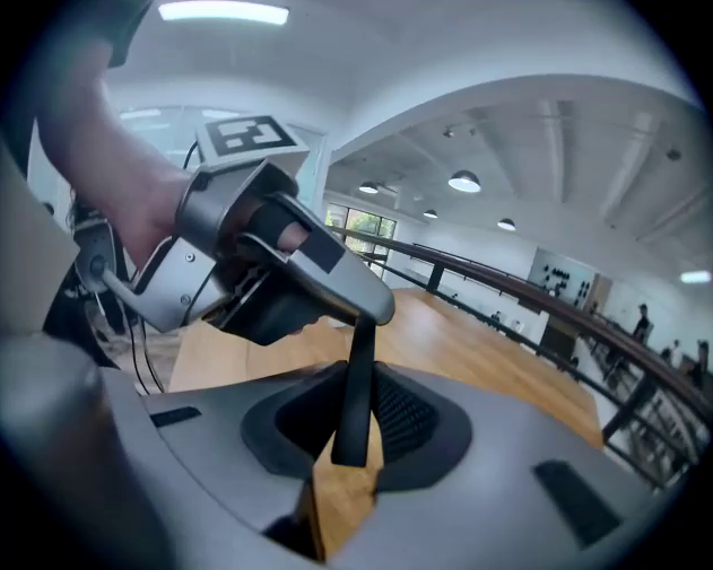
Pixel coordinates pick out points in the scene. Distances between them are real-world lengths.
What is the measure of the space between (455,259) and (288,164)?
0.998 meters

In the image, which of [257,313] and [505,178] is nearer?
[257,313]

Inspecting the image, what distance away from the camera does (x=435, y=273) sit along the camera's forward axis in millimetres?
1004

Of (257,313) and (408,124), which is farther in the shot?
(408,124)

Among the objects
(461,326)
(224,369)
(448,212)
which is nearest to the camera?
(224,369)

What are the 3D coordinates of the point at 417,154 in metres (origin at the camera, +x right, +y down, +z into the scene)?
(1.432, -3.086, 3.275)

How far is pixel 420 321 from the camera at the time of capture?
0.576 metres

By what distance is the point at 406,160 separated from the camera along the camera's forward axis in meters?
3.678

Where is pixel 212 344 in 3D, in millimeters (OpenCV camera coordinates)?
(-291, 123, 278)

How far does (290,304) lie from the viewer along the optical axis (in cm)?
12.7

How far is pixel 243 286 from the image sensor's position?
12.3 centimetres

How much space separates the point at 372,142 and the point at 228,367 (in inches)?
92.55

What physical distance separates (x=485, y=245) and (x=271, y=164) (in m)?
6.122

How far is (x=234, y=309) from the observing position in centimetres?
12.1

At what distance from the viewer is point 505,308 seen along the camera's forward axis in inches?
157.18

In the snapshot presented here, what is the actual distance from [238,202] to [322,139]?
2846 millimetres

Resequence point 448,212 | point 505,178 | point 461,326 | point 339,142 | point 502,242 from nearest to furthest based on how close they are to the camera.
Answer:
point 461,326, point 339,142, point 505,178, point 502,242, point 448,212

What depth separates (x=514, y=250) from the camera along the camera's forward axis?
3864 millimetres

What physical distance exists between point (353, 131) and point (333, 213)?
350.2 cm

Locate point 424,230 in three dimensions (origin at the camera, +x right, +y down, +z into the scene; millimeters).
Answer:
(2537, -2026, 5947)

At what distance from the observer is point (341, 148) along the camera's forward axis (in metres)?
1.972

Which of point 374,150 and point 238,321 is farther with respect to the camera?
point 374,150

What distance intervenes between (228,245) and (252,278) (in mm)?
34
